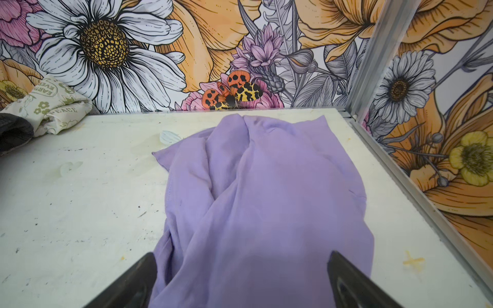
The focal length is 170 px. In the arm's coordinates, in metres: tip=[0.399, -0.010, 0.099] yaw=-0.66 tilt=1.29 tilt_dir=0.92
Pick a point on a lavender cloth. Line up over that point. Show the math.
Lavender cloth: at (266, 197)
Where the gripper would land: (242, 292)
Offset right in the picture ≈ 0.026 m
Offset up in the picture ≈ 0.071 m
Picture right, in the arm's axes = (cos(yaw), sin(yaw)) = (cos(-0.66), sin(-0.66)) = (0.790, -0.613)
Picture up, in the arm's axes = (-sin(yaw), cos(yaw)) = (0.613, 0.790)
Move = offset right × picture right + offset up × picture up = 0.026 × (0.790, -0.613) + 0.071 × (0.613, 0.790) = (0.064, 0.040) m
Target = tip + move = (0.399, -0.010) + (0.064, 0.040) = (0.463, 0.030) m
Distance to move = √(0.064² + 0.040²) = 0.075 m
Lined up already (within 0.02 m)? 0.075 ≥ 0.02, so no
